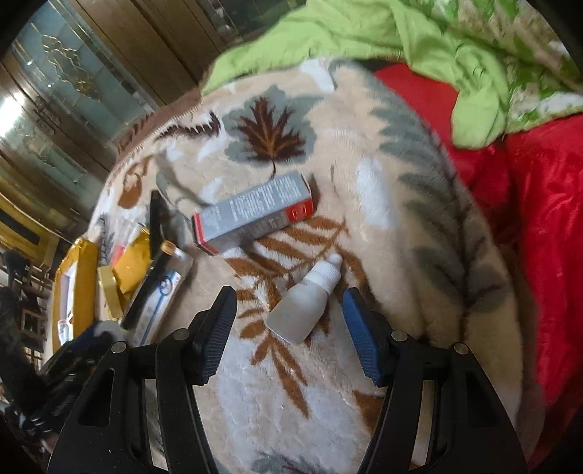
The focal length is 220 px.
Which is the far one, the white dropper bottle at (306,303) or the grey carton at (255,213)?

grey carton

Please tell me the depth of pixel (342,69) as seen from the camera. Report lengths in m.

0.154

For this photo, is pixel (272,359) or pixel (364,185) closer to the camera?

pixel (364,185)

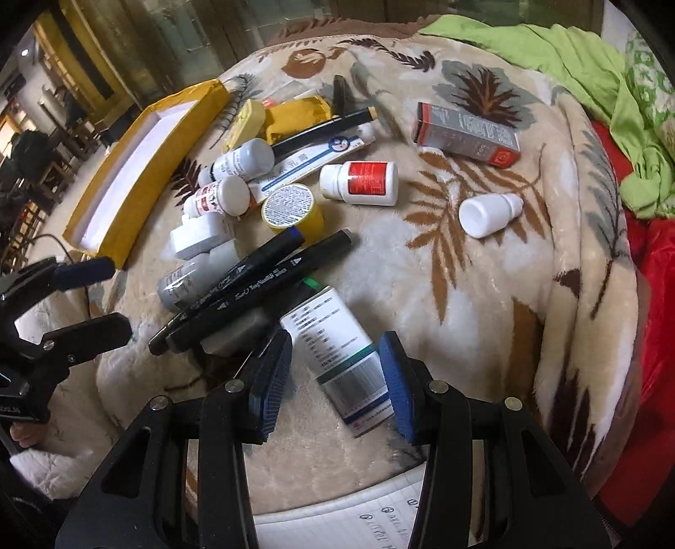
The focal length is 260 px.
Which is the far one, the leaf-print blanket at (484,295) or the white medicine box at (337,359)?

leaf-print blanket

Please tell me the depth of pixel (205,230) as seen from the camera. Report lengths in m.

0.179

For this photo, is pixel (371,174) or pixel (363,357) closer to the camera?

pixel (363,357)

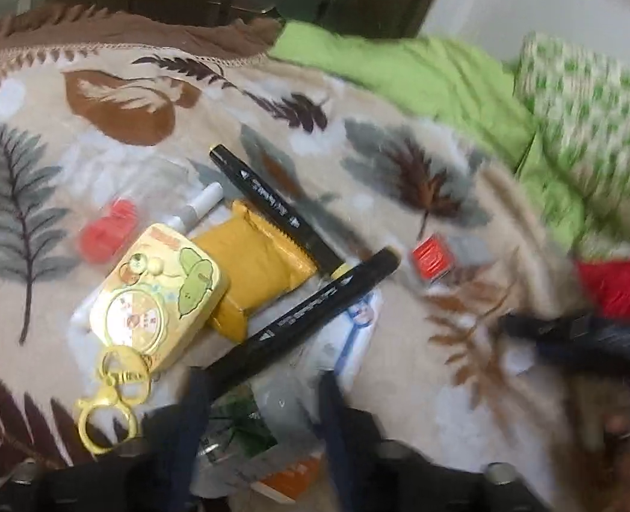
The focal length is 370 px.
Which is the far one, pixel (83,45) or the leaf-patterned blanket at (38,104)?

pixel (83,45)

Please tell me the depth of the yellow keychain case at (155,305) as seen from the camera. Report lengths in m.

0.148

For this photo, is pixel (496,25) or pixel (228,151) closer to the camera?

pixel (228,151)

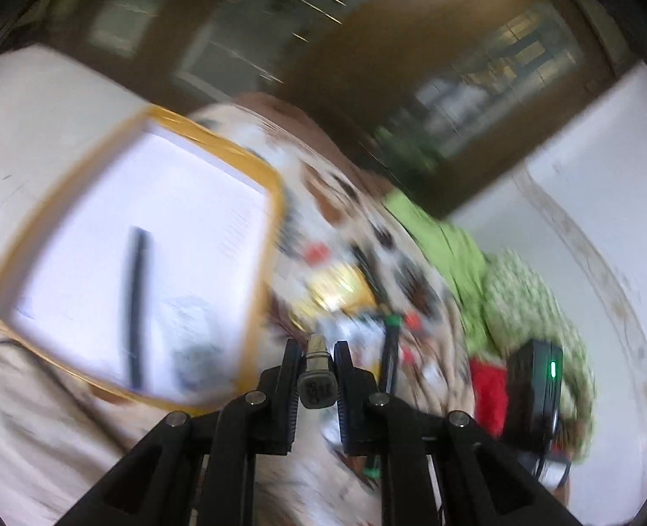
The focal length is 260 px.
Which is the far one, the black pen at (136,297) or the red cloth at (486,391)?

red cloth

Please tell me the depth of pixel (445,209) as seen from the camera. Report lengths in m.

1.192

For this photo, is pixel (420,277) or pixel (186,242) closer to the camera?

pixel (186,242)

